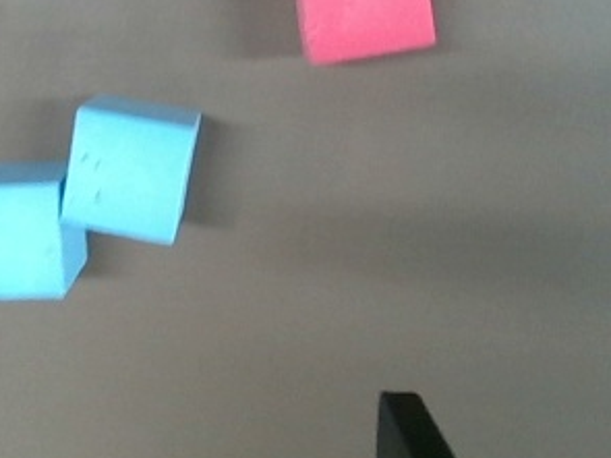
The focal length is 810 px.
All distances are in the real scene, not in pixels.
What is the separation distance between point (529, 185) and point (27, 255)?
28.1 cm

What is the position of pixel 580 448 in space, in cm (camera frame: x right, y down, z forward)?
(16.3, 12.9, 52.7)

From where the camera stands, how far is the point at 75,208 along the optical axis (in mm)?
402

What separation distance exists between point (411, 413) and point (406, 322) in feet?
1.15

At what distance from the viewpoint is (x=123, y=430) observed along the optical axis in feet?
1.65

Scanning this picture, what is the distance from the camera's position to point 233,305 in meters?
0.48

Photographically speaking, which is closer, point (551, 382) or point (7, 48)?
point (7, 48)

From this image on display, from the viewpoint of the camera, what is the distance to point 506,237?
0.48m

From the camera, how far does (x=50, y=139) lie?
44.8 centimetres

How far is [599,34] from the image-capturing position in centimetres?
45.5

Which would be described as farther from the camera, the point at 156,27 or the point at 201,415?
the point at 201,415

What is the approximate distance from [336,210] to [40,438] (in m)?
0.23

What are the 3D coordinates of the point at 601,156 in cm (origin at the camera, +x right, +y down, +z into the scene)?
(16.4, -4.2, 47.5)

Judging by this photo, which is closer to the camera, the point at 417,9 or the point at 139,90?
the point at 417,9

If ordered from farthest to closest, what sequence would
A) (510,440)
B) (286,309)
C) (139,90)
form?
(510,440) → (286,309) → (139,90)

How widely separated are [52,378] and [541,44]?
34.6 cm

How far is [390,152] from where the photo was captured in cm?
46.6

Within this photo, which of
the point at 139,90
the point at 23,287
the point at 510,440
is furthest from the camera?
the point at 510,440

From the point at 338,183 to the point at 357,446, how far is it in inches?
6.53

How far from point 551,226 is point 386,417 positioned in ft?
1.17

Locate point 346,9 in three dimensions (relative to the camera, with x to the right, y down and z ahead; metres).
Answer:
(0.020, -0.105, 0.380)

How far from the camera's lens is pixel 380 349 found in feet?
1.64

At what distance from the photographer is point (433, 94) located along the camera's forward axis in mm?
458
